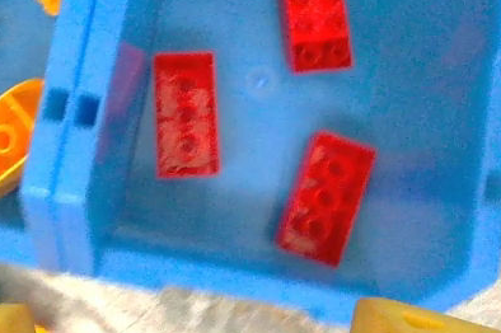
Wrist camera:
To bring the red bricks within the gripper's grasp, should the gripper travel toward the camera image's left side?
no
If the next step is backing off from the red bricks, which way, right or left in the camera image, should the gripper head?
left
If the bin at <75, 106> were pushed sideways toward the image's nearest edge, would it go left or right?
left
